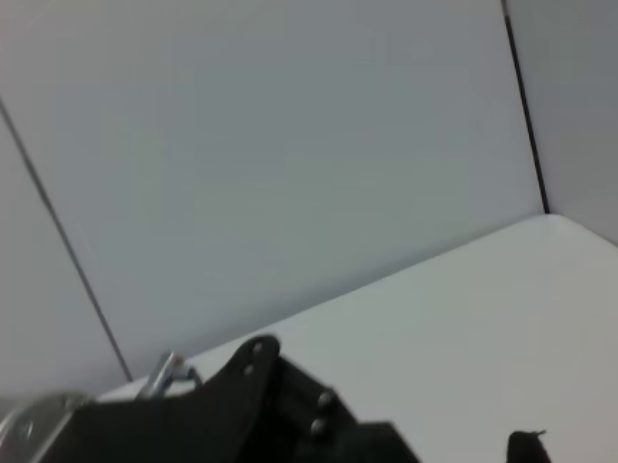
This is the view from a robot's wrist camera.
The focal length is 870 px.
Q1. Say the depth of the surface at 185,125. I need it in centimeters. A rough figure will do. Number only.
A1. 70

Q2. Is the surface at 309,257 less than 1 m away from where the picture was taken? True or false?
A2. true

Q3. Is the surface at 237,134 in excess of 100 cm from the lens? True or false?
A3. false

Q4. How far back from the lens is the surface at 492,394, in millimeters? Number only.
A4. 600

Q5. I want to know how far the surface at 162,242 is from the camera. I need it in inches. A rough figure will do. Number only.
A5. 29

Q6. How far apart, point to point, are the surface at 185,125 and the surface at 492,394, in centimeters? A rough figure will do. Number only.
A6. 31

